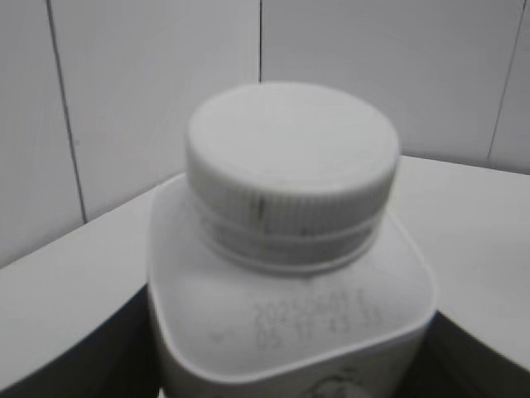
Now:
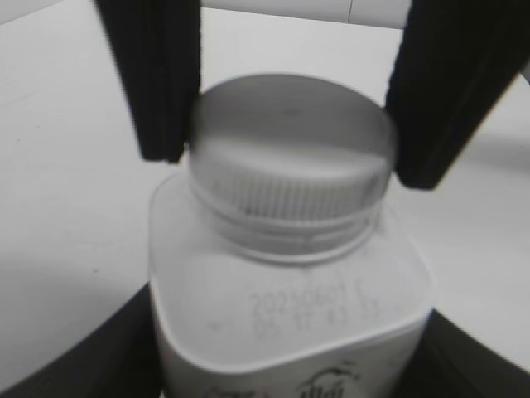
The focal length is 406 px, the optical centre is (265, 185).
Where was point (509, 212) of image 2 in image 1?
out of view
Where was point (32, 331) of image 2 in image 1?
out of view
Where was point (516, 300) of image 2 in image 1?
out of view
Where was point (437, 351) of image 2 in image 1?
on the gripper
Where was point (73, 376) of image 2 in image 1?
on the gripper
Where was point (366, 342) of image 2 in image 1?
moved
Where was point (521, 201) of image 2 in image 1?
out of view
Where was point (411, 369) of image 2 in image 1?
on the gripper
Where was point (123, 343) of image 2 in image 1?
on the gripper
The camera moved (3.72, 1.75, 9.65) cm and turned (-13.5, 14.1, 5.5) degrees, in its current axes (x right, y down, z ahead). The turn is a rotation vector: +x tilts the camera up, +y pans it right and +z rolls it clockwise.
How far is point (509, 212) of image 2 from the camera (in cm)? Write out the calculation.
In image 1: out of view, so can't triangulate
Estimated depth ≈ 24.8 cm
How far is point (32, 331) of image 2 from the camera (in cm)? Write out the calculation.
In image 1: out of view, so can't triangulate
Estimated depth ≈ 16.4 cm
